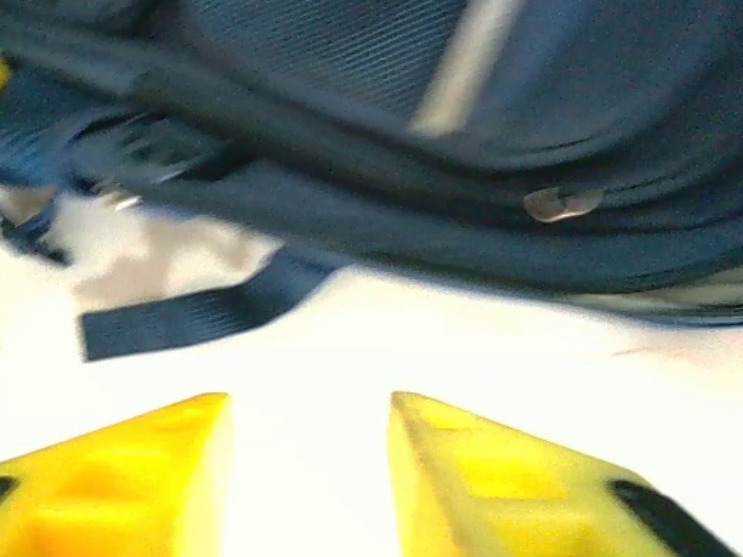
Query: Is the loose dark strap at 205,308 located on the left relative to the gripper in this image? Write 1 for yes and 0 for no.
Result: 1
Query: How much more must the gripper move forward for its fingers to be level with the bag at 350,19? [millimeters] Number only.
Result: 110
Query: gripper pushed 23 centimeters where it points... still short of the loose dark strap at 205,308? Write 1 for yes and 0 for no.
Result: 0
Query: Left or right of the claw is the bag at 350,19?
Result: right
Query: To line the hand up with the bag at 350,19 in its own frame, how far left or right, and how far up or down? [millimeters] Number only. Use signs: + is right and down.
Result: 12, -50
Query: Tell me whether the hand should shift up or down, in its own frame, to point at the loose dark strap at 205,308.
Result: down
